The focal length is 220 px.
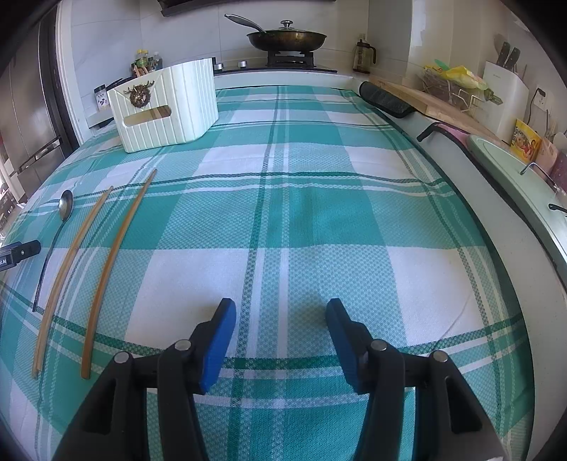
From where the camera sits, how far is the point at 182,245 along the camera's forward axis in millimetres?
152

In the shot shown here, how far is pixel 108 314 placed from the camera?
0.113m

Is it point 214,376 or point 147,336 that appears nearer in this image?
point 214,376

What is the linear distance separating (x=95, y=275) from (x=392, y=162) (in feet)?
1.100

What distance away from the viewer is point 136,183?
0.698 ft

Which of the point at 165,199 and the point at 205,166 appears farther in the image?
the point at 205,166

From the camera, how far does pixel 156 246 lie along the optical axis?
0.153 meters

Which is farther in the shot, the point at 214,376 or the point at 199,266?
the point at 199,266

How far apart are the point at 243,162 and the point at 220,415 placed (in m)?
0.228

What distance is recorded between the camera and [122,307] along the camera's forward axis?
11.7 cm

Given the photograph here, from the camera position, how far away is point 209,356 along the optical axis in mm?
70

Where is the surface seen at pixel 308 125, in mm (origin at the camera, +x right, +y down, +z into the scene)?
(46, -188, 302)

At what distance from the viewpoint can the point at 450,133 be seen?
0.564 ft

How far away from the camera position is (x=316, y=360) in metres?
0.102

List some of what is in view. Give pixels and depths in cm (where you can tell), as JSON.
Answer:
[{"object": "chopsticks", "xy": [68, 256]}, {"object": "green appliance", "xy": [514, 170]}, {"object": "spoon", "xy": [66, 206]}, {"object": "box", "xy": [167, 106], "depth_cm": 22.7}, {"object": "lidded pan", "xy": [287, 37]}]

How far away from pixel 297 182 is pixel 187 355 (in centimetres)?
17.3

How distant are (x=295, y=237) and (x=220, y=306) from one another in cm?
7.5

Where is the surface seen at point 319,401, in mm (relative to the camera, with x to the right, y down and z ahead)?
(20, 78, 88)
